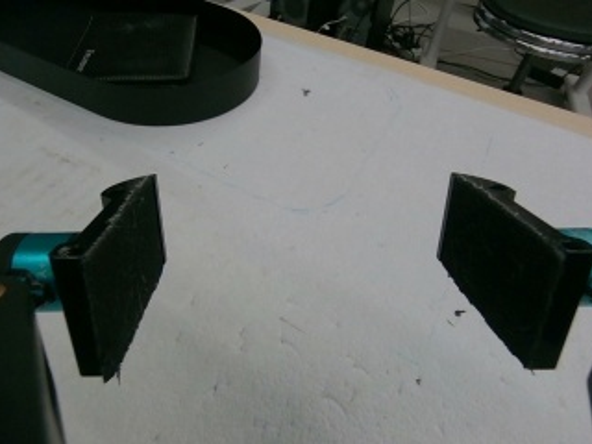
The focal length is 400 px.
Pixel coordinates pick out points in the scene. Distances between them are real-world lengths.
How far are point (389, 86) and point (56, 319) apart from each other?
0.986 ft

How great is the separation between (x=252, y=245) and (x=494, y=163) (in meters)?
0.185

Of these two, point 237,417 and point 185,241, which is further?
point 185,241

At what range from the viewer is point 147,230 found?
4.00 inches

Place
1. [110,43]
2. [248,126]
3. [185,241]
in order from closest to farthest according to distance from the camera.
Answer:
[185,241]
[248,126]
[110,43]

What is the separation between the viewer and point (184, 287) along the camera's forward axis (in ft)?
0.634

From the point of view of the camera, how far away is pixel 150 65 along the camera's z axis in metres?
0.299

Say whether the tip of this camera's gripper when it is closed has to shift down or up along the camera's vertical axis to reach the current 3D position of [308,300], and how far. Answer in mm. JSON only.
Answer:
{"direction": "down", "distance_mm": 32}

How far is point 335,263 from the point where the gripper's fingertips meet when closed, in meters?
0.104

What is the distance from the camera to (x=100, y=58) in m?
0.303

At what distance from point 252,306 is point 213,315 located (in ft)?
0.061

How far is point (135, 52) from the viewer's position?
12.17 inches

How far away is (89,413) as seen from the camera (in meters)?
0.151

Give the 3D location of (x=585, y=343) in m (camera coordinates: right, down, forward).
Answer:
(0.137, 0.057, 0.199)

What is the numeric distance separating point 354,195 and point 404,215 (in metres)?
0.032

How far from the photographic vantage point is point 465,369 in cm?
18.3

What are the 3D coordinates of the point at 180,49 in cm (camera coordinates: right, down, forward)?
(-9.3, -13.8, 31.5)

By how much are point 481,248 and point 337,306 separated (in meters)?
0.107

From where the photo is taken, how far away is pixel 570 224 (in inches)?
10.01

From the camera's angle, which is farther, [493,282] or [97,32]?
[97,32]

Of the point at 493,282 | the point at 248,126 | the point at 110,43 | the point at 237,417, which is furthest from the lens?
the point at 110,43

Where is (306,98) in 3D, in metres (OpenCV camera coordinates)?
(0.008, -0.098, 0.320)

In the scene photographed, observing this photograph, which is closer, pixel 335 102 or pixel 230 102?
pixel 230 102

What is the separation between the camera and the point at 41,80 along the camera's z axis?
0.285 meters

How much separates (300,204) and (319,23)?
1496mm

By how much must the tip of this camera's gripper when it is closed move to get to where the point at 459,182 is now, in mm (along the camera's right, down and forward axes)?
(41, -17, -6)

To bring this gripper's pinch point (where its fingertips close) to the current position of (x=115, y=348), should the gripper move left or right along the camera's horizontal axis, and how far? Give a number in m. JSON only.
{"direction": "left", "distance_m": 0.039}
